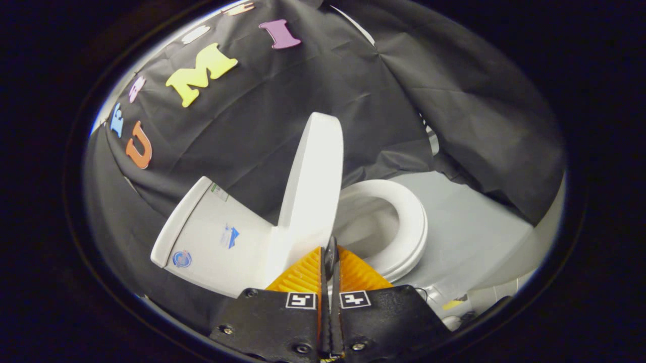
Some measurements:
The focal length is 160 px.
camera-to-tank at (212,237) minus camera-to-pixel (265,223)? -25.2cm
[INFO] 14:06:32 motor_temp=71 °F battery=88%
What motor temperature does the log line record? The log line records a motor temperature of 71 °F.
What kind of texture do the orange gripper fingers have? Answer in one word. Ribbed
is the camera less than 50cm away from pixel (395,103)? nope
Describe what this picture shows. A wide-angle view past a gripper with orange fingers shows a white toilet with its lid up, in front of black sheeting with colorful letters on it.
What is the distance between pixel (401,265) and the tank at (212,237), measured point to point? 44.9cm
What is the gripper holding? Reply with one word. Nothing
